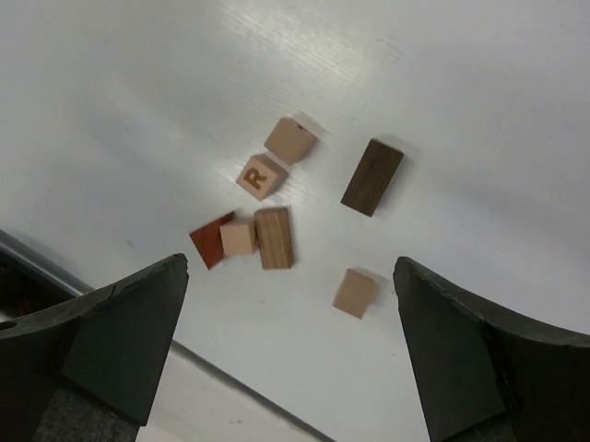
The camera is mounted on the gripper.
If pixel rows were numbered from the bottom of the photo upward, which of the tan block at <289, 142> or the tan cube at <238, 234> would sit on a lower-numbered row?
the tan cube
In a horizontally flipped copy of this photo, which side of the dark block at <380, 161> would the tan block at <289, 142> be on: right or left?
right
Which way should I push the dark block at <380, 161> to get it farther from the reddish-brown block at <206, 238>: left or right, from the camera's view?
right
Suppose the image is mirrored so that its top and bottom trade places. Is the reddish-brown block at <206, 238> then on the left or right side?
left
